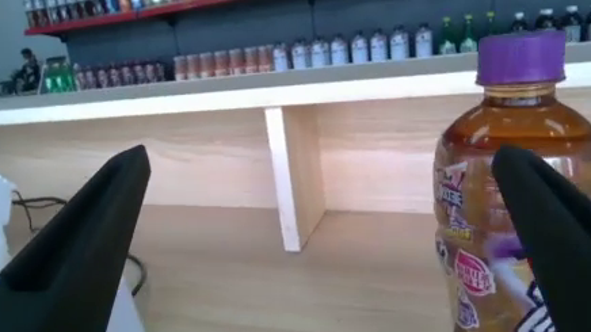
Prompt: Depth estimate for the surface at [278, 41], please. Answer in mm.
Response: 2095 millimeters.

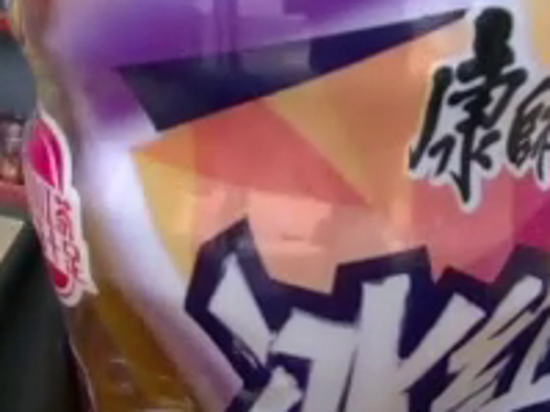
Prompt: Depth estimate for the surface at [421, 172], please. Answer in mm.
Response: 70 millimeters.

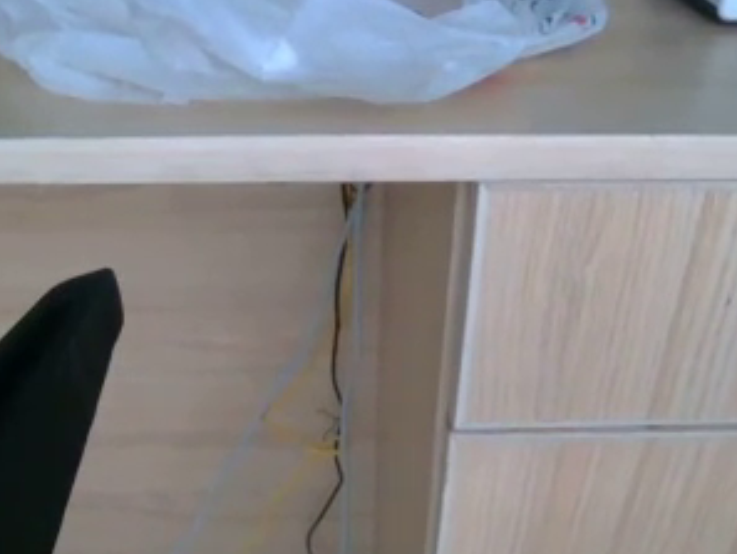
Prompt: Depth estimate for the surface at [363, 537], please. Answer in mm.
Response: 1113 millimeters.

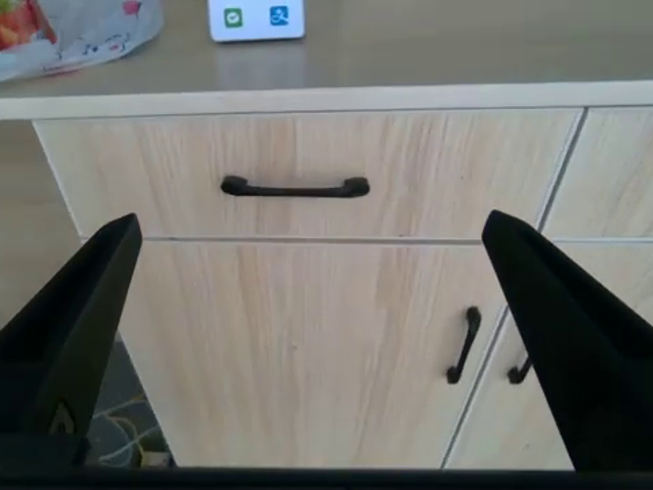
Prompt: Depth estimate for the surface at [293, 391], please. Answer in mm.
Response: 600 millimeters.

